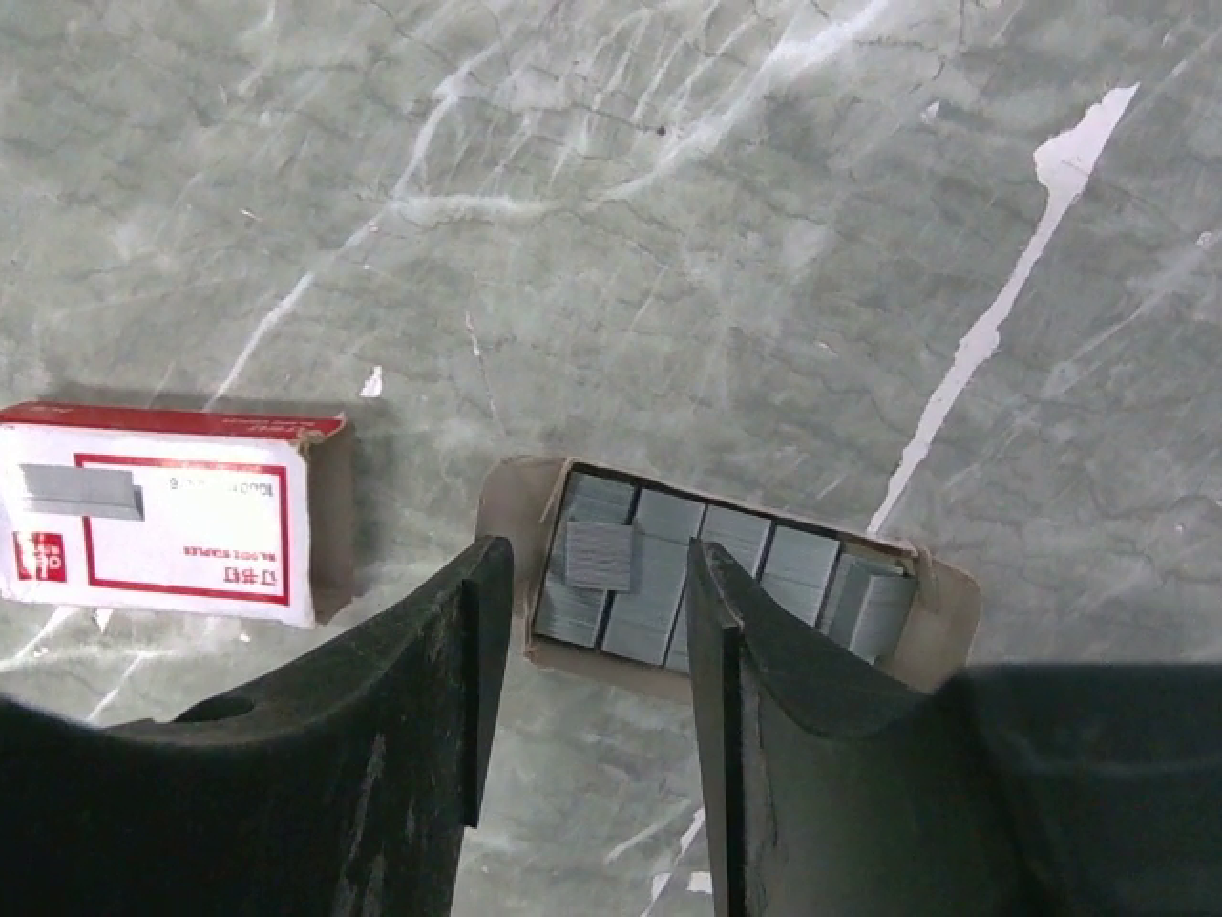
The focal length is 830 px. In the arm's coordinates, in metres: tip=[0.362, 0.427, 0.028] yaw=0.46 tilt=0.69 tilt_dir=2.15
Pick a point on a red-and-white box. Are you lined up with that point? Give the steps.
Red-and-white box: at (172, 511)
Spot straight below the gripper: (604, 544)
Error right in the picture ≈ -0.081 m
Error up in the picture ≈ 0.007 m
Picture right, in the arm's axes = (cos(yaw), sin(yaw)) = (cos(0.46), sin(0.46)) = (0.896, 0.444)
Picture up, in the arm's axes = (-sin(yaw), cos(yaw)) = (-0.444, 0.896)
Move = error right × picture right + error up × picture up = -0.081 × (0.896, 0.444) + 0.007 × (-0.444, 0.896) = (-0.076, -0.030) m
Target = tip + move = (0.362, 0.427) + (-0.076, -0.030) = (0.286, 0.397) m
Distance to move = √((-0.076)² + (-0.030)²) = 0.082 m
Lined up (within 0.02 m)? 0.082 ≥ 0.02, so no
